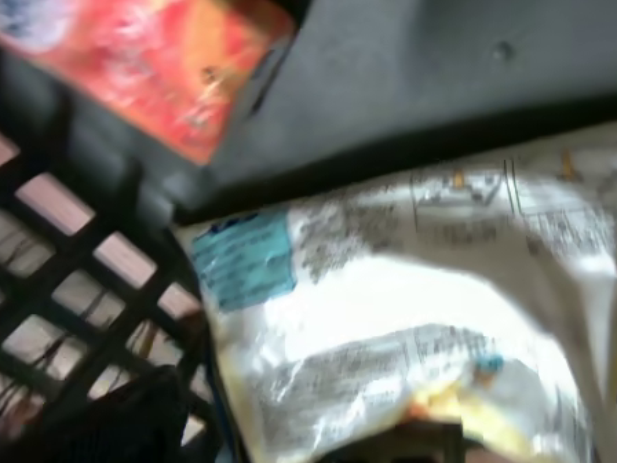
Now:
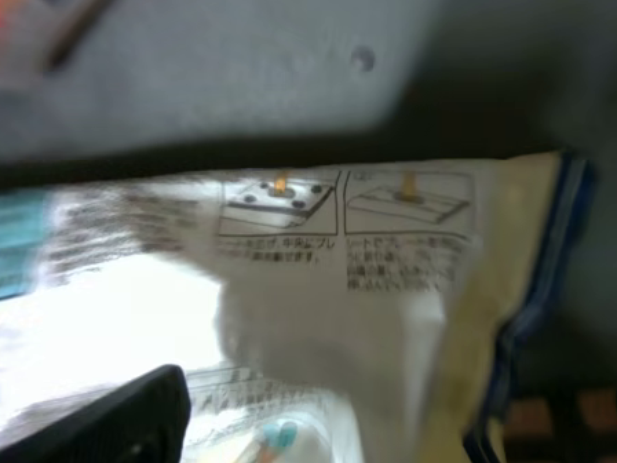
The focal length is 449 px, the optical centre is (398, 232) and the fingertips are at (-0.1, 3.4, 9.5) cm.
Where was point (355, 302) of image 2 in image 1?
[540, 266]
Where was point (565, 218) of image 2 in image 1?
out of view
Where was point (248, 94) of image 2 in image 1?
[407, 100]
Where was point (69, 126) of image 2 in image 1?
[267, 151]
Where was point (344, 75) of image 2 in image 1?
[487, 68]
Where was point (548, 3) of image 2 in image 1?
out of view
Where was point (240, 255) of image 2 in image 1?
[441, 243]
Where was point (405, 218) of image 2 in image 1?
[569, 195]
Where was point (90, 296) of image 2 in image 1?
[340, 289]
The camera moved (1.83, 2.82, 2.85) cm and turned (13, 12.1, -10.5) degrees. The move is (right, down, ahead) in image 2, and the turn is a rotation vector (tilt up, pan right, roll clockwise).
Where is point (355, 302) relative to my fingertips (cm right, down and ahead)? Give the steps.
Same point in image 1: (540, 266)
Lens distortion: small
With the camera's turn undone = (540, 266) rotated by (-13, -12.1, 10.5) degrees = (427, 386)
Shift in y = 386 - 302 = 84 px
Pixels from centre = 386 - 232 = 154 px
Depth = (focal length × move down - pixels from centre × move ahead) / shift = (449 × 2.82 - 154 × 2.85) / 84 = (1266.18 - 438.9) / 84 = 827.28 / 84 = 9.8 cm
Right of the camera = (x - centre x) × depth / focal length = (355 - 398) × 9.8 / 449 = -0.9 cm
Down from the camera = (y - centre y) × depth / focal length = (302 - 232) × 9.8 / 449 = 1.5 cm
From the fingertips = (right, down, depth) - fingertips = (-0.9, 1.5, 9.8) - (-0.1, 3.4, 9.5) = (-0.8, -1.9, 0.3) cm
Between the fingers? maybe
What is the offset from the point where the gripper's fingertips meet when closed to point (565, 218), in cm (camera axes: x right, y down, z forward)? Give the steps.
Same point in image 1: out of view, so can't triangulate
Depth by eye ≈ 12.4 cm
Right of the camera = (x - centre x) × depth / focal length = (565 - 398) × 12.4 / 449 = 4.6 cm
Down from the camera = (y - centre y) × depth / focal length = (218 - 232) × 12.4 / 449 = -0.4 cm
From the fingertips = (right, down, depth) - fingertips = (4.6, -0.4, 12.4) - (-0.1, 3.4, 9.5) = (4.7, -3.8, 2.9) cm
Between the fingers? no
